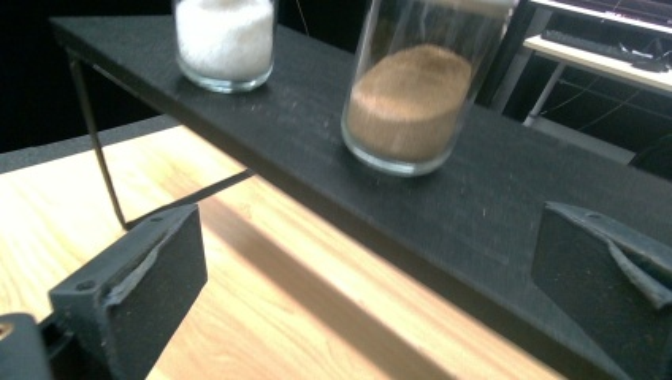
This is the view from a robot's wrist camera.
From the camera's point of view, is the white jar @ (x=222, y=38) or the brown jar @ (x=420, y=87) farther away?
The white jar.
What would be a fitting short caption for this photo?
Two glass jars on a black shelf
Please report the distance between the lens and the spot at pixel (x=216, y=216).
~37.7 cm.
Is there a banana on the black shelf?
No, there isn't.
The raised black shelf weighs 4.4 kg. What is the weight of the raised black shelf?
The raised black shelf weighs 4.4 kg.
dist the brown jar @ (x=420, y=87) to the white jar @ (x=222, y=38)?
~12.2 cm.
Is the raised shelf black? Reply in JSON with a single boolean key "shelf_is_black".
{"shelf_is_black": true}
